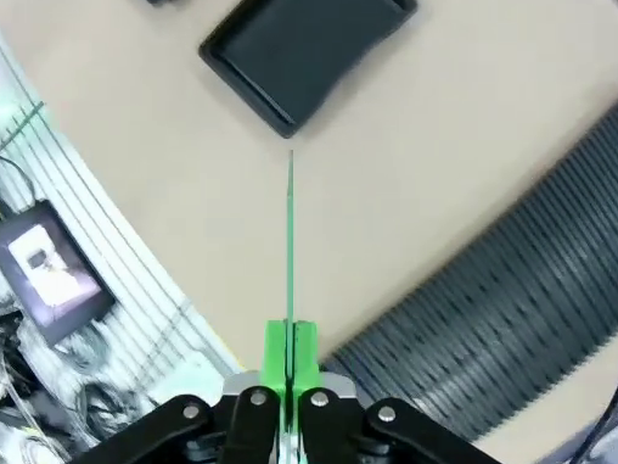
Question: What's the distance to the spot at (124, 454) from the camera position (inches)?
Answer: 3.2

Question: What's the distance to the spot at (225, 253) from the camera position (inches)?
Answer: 18.8

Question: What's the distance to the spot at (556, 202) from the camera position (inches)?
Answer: 14.4

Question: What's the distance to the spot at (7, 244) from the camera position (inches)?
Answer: 24.5

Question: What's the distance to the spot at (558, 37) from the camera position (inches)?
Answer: 14.1

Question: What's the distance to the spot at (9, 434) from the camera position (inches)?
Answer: 32.6

